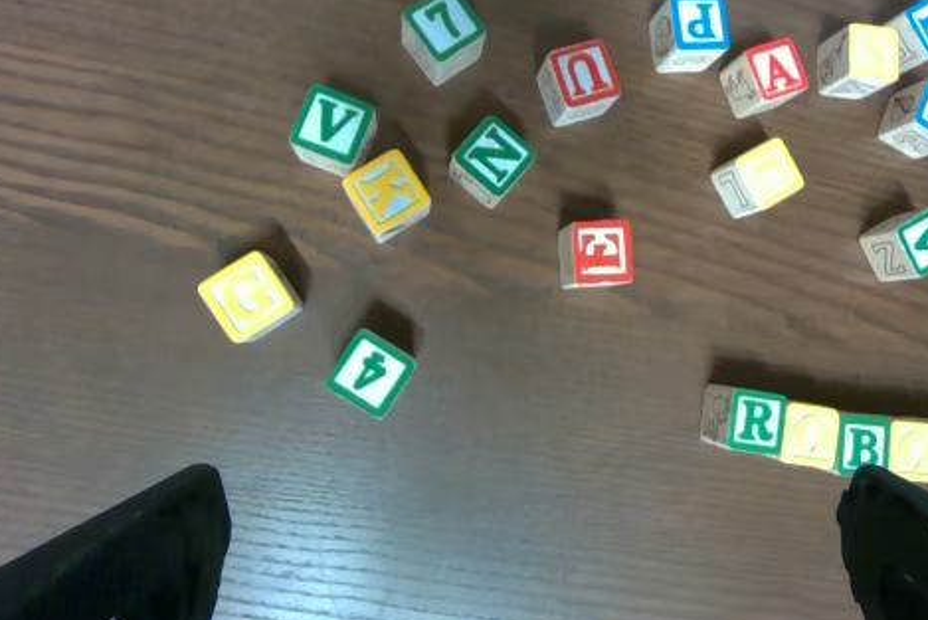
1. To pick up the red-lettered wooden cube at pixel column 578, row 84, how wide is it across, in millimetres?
40 mm
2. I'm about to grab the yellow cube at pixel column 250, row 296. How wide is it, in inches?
1.3 in
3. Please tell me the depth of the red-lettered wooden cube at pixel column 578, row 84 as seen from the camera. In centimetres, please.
31.4 cm
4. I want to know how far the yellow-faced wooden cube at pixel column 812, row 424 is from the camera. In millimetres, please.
323 mm
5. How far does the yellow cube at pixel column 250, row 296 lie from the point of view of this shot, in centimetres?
27.7 cm
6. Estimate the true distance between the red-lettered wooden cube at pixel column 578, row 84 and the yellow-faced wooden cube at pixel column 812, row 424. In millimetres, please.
206 mm
